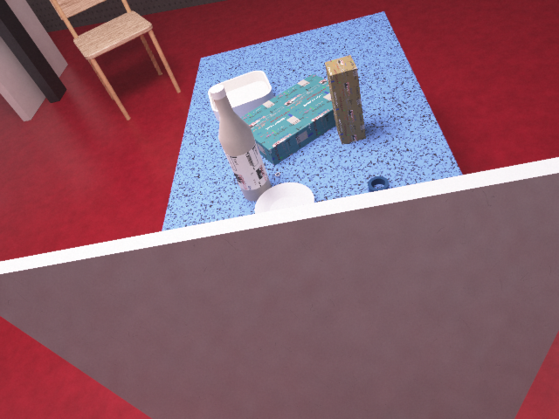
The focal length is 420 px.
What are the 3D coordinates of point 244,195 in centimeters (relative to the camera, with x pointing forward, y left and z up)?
(105.5, 8.9, 3.6)

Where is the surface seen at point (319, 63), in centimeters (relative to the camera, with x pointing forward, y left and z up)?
(143.1, -13.6, 49.9)

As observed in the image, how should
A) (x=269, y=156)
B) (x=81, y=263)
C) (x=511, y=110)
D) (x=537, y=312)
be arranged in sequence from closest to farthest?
(x=81, y=263) → (x=537, y=312) → (x=269, y=156) → (x=511, y=110)

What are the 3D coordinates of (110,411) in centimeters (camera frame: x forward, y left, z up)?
(141.4, 57.0, -68.2)

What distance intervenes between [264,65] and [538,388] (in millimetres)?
1320

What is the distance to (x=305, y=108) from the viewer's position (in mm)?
1169

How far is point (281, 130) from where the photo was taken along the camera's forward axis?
3.697 ft

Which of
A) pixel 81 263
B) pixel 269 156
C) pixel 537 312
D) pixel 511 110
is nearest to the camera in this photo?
pixel 81 263

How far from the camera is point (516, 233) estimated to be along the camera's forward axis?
460 millimetres

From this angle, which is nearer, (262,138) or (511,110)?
(262,138)

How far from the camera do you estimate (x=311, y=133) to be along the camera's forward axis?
1.14 m

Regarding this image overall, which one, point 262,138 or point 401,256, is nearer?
point 401,256

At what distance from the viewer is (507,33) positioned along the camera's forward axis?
2340 mm

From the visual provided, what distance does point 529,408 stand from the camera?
112.6cm

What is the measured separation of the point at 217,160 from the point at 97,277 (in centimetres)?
73.6

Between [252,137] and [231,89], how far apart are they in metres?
0.56

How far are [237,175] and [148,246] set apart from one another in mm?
551

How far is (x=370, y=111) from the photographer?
3.875 ft

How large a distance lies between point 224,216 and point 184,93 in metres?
1.99

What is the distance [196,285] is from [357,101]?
2.241 ft

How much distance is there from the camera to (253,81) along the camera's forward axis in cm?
144.3

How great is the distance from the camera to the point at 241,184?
1019mm
